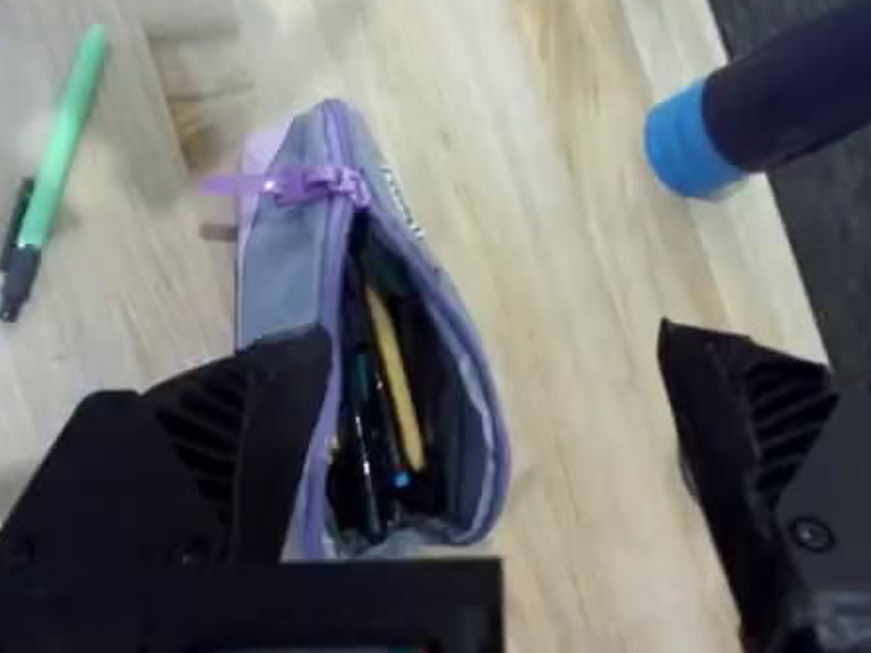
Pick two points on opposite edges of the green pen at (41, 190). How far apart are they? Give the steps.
Real size ≈ 14.6 cm
Edge pixels: (0, 320), (95, 26)
Size in the image = sqrt((95 - 0)^2 + (320 - 26)^2) = 309 px
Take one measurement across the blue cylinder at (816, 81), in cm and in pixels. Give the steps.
Real size ≈ 6.4 cm
Edge pixels: (792, 32), (843, 134)
Size in the image = sqrt((843 - 792)^2 + (134 - 32)^2) = 114 px
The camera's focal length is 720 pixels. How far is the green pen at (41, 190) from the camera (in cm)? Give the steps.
Distance = focal length * real size / size in the image = 720 * 14.6 / 309 = 34.0 cm
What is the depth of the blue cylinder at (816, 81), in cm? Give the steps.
Distance = focal length * real size / size in the image = 720 * 6.4 / 114 = 40.4 cm
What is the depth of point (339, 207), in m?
0.29
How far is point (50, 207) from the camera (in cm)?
32.1
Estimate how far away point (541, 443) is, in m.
0.42
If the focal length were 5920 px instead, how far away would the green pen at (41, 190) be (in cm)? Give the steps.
Distance = focal length * real size / size in the image = 5920 * 14.6 / 309 = 279.7 cm
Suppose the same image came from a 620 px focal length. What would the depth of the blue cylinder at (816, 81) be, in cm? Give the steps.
Distance = focal length * real size / size in the image = 620 * 6.4 / 114 = 34.8 cm
